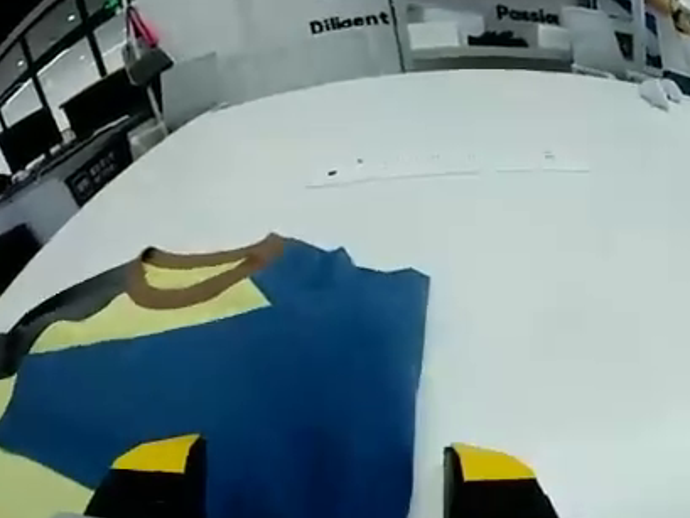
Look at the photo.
The depth at the blue sleeve located at (247, 400) is 6 in.
The distance between the lens and the spot at (368, 405) is 6 in.
Of the collar located at (199, 274) and the spot at (154, 324), the camera is farther from the collar located at (199, 274).
Seen from the camera, of the spot at (171, 75) and the spot at (80, 44) the further one is the spot at (80, 44).
The spot at (230, 253) is at a depth of 10 in.
